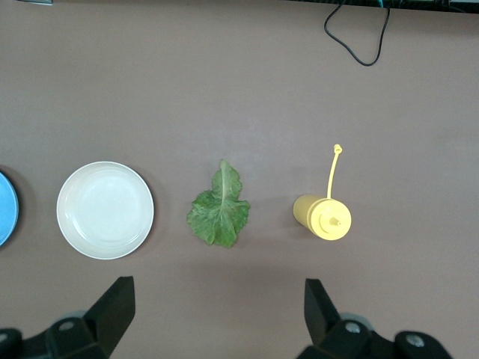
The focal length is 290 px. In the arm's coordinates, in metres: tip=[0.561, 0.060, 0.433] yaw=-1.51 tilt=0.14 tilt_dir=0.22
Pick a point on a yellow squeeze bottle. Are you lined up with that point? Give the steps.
Yellow squeeze bottle: at (323, 217)
Spot straight below the gripper: (239, 215)
Offset right in the picture ≈ 0.129 m
Offset up in the picture ≈ 0.010 m
Picture right, in the arm's axes = (cos(yaw), sin(yaw)) = (cos(-1.51), sin(-1.51)) = (0.061, -0.998)
Picture up, in the arm's axes = (-sin(yaw), cos(yaw)) = (0.998, 0.061)
Move = offset right × picture right + offset up × picture up = 0.129 × (0.061, -0.998) + 0.010 × (0.998, 0.061) = (0.018, -0.128) m
New position = tip + move = (0.561, 0.060) + (0.018, -0.128) = (0.579, -0.068) m
Length of the move = √(0.018² + (-0.128)²) = 0.129 m
Lined up (within 0.02 m)? 0.129 ≥ 0.02, so no
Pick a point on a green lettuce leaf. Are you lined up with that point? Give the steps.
Green lettuce leaf: at (219, 213)
Spot straight below the gripper: (239, 215)
Offset right in the picture ≈ -0.039 m
Offset up in the picture ≈ 0.005 m
Picture right, in the arm's axes = (cos(yaw), sin(yaw)) = (cos(-1.51), sin(-1.51)) = (0.061, -0.998)
Picture up, in the arm's axes = (-sin(yaw), cos(yaw)) = (0.998, 0.061)
Move = offset right × picture right + offset up × picture up = -0.039 × (0.061, -0.998) + 0.005 × (0.998, 0.061) = (0.003, 0.039) m
New position = tip + move = (0.561, 0.060) + (0.003, 0.039) = (0.564, 0.099) m
Length of the move = √(0.003² + 0.039²) = 0.039 m
Lined up (within 0.02 m)? 0.039 ≥ 0.02, so no
